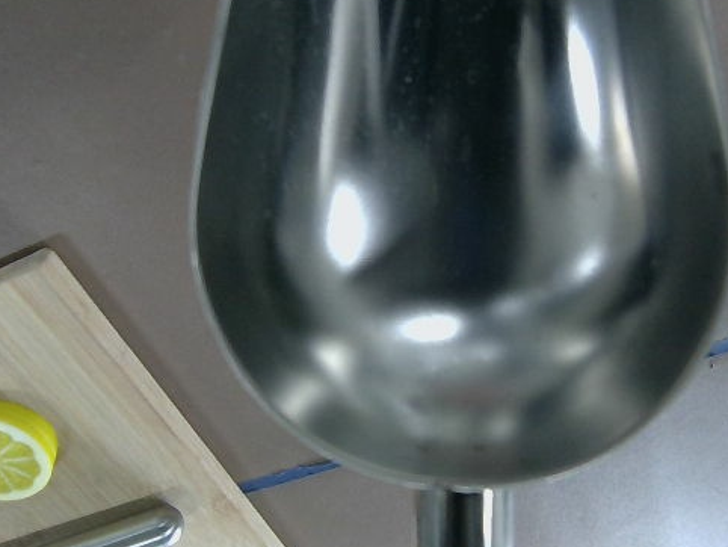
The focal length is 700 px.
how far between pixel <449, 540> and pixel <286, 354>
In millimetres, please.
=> 62 millimetres
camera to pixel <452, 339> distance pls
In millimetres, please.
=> 167 millimetres
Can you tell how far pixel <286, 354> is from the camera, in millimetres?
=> 165 millimetres
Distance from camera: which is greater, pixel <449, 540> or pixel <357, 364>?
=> pixel <357, 364>
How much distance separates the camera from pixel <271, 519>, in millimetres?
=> 456 millimetres
